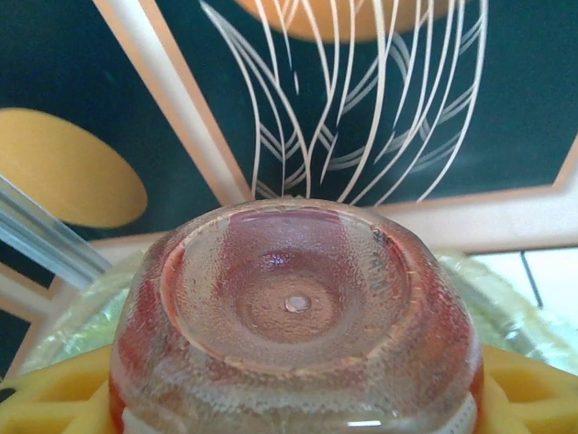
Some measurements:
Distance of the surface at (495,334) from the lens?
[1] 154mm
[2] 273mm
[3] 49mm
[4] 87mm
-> [1]
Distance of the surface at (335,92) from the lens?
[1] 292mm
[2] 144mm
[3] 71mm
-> [1]
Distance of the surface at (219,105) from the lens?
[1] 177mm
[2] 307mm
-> [2]
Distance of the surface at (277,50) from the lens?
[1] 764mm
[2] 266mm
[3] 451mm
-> [2]
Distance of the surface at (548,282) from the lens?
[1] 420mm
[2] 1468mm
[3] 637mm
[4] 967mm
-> [1]
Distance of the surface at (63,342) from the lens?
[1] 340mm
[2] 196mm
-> [2]
